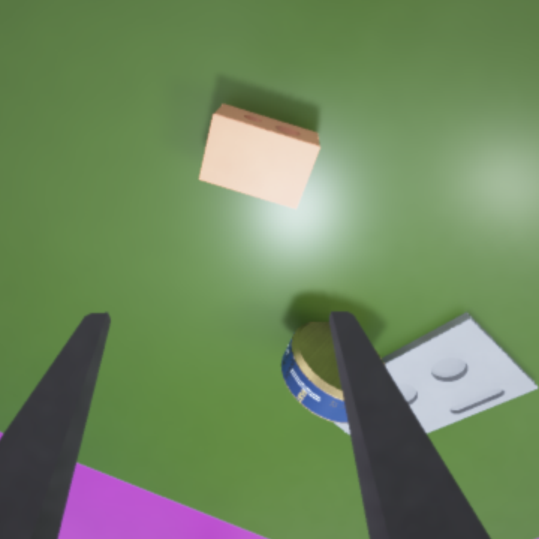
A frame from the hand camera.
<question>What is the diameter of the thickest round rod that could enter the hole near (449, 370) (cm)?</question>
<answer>3.1</answer>
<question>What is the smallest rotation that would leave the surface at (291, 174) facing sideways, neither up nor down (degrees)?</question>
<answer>90</answer>
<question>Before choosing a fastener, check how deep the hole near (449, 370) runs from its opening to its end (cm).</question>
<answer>0.6</answer>
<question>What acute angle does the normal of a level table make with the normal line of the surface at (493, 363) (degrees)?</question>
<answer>0</answer>
